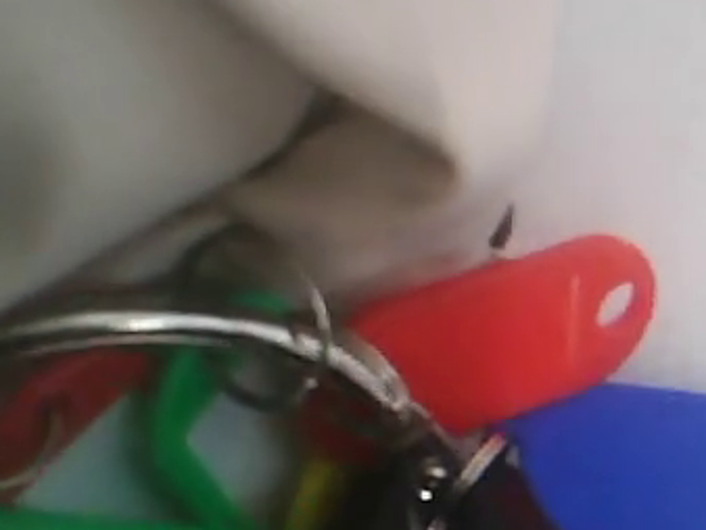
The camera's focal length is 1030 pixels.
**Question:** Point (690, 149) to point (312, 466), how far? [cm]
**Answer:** 6.8 cm

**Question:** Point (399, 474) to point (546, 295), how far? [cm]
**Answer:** 2.9 cm

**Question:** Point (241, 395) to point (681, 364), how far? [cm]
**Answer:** 6.1 cm

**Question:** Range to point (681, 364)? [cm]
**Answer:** 13.9 cm

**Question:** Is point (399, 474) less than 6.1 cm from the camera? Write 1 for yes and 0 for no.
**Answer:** 0

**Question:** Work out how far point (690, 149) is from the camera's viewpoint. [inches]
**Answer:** 5.6 in

